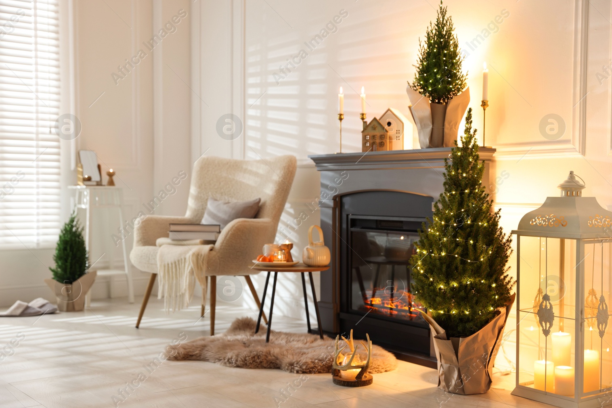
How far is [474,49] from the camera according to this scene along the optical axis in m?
3.06

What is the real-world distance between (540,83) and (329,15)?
64.4 inches

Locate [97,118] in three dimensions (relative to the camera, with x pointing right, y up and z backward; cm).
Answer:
(-170, 69, -498)

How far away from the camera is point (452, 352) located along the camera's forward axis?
2.54 m

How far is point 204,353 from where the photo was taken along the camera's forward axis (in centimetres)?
307

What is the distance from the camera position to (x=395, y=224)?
3267 mm

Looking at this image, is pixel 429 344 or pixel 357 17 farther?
pixel 357 17

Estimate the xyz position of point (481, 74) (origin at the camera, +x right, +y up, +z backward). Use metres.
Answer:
(0.87, 0.64, -3.04)

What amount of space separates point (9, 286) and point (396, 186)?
317 centimetres

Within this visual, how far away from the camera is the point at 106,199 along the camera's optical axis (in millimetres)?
4895

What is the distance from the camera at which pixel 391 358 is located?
2.97m

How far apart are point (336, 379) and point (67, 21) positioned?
3.72 m

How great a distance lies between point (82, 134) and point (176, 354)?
255cm

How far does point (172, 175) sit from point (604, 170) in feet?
11.9

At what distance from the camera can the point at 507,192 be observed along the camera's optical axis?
2.90 meters

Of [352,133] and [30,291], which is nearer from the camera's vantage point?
[352,133]

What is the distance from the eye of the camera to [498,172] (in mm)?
2955

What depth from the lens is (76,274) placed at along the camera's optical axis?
178 inches

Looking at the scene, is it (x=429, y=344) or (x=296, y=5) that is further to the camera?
(x=296, y=5)

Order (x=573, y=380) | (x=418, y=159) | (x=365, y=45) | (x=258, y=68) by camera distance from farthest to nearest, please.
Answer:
(x=258, y=68), (x=365, y=45), (x=418, y=159), (x=573, y=380)

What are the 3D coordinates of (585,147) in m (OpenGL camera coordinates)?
(1.20, 0.24, -2.61)

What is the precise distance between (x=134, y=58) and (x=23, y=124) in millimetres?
1062

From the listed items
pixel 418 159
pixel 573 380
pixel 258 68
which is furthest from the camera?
pixel 258 68
